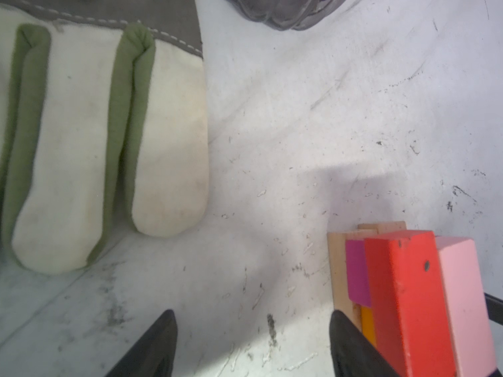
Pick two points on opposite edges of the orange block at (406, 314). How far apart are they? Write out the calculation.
Physical size ~ 3.4 cm
Edges: (373, 319), (446, 308)
Size in the image = sqrt((446 - 373)**2 + (319 - 308)**2) = 74 px
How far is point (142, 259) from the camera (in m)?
0.097
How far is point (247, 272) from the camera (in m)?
0.114
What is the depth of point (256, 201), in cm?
12.0
